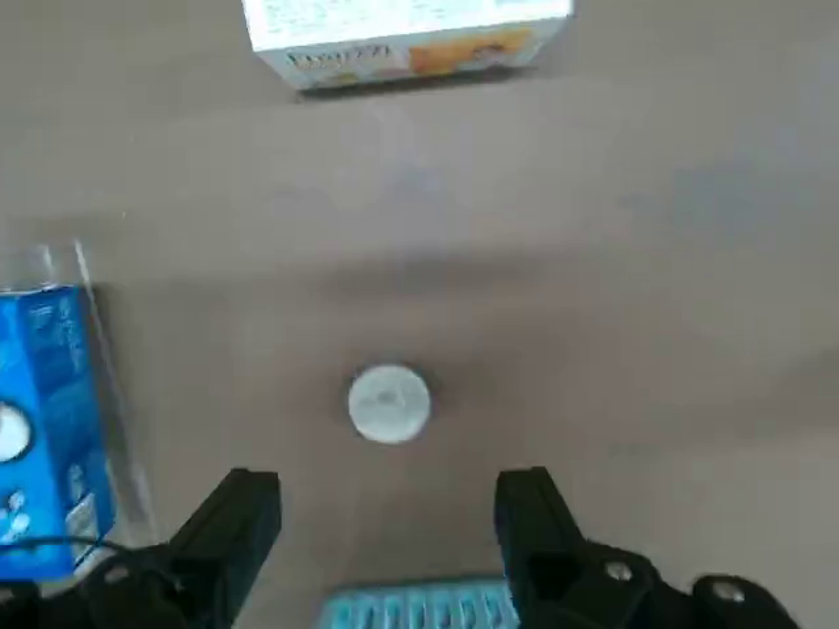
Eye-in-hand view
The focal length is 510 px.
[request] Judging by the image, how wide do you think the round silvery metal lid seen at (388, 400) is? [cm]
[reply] Maybe 6.0 cm.
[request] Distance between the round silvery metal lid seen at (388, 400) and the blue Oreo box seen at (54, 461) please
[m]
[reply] roughly 0.210 m
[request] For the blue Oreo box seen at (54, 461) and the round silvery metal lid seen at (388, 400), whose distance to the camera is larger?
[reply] I think the round silvery metal lid.
